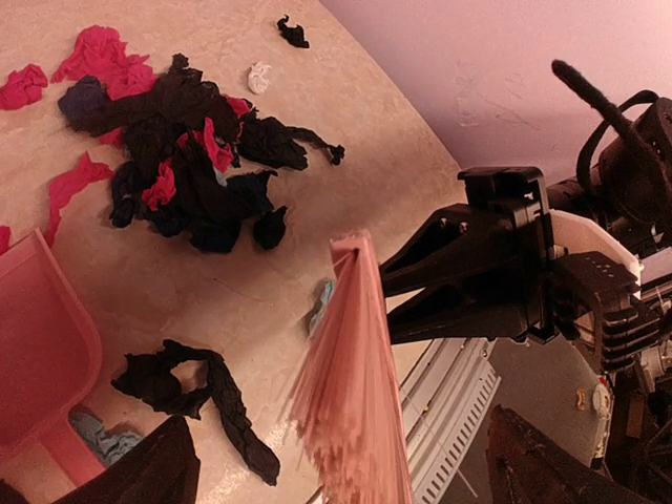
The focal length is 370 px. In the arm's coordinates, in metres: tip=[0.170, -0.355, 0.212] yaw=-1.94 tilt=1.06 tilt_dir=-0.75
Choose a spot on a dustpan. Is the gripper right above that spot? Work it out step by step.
Dustpan: at (42, 357)
Where the gripper would land: (325, 435)
Gap right in the image ≈ -0.121 m
Gap up in the image ≈ 0.032 m
Image right, in the arm's axes = (cos(yaw), sin(yaw)) = (cos(-1.94), sin(-1.94)) = (-0.361, -0.933)
Image up, in the arm's axes = (-sin(yaw), cos(yaw)) = (0.933, -0.361)
Move = gap right × image right + gap up × image up = -0.121 × (-0.361, -0.933) + 0.032 × (0.933, -0.361) = (0.074, 0.101) m
Goal = tip + move = (0.170, -0.355) + (0.074, 0.101) = (0.244, -0.254) m
Distance to move = √(0.074² + 0.101²) = 0.125 m
Lined up (within 0.02 m)? 0.125 ≥ 0.02, so no
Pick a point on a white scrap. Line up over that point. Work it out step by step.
White scrap: at (258, 76)
Where the gripper would land: (325, 435)
Gap right in the image ≈ 0.011 m (measured in the arm's xy plane; from this camera angle, the point appears left of the landing spot)
Gap up in the image ≈ 0.399 m
Image right, in the arm's axes = (cos(yaw), sin(yaw)) = (cos(-1.94), sin(-1.94)) = (-0.361, -0.933)
Image up, in the arm's axes = (-sin(yaw), cos(yaw)) = (0.933, -0.361)
Move = gap right × image right + gap up × image up = 0.011 × (-0.361, -0.933) + 0.399 × (0.933, -0.361) = (0.368, -0.154) m
Goal = tip + move = (0.170, -0.355) + (0.368, -0.154) = (0.538, -0.509) m
Distance to move = √(0.368² + (-0.154)²) = 0.399 m
Already lined up (within 0.02 m)? 0.399 ≥ 0.02, so no
